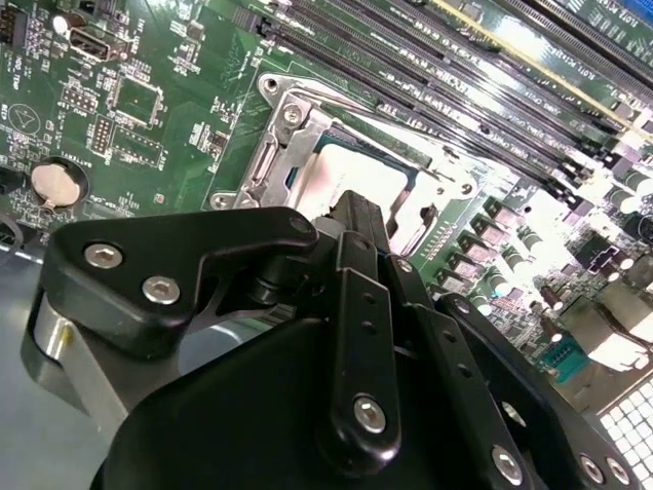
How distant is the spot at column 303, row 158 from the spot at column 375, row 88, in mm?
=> roughly 40 millimeters
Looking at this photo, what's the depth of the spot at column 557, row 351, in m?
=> roughly 0.232 meters
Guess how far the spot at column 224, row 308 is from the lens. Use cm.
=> roughly 10.4 centimeters
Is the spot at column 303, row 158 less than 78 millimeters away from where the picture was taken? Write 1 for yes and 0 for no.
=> 0
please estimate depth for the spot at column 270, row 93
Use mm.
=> roughly 162 millimeters
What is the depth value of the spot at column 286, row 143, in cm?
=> roughly 17.0 centimeters
